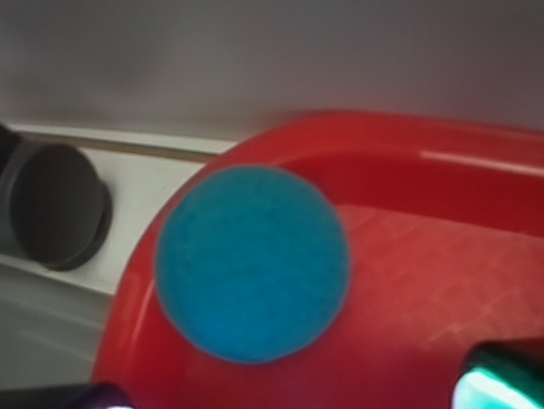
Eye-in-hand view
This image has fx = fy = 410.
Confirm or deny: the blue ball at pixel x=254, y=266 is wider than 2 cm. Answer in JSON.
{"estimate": true}

